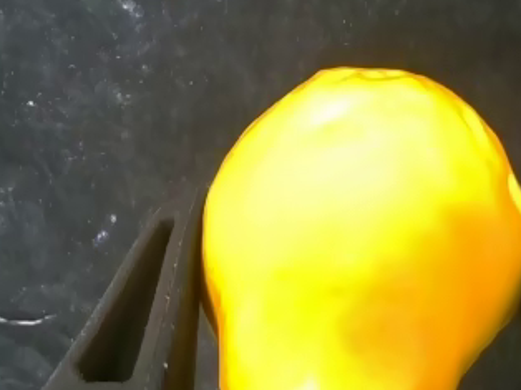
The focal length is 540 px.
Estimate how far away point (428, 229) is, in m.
0.088
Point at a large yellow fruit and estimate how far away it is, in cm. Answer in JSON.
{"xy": [370, 239], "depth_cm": 8.5}
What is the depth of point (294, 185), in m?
0.092
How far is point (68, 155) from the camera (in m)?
0.136
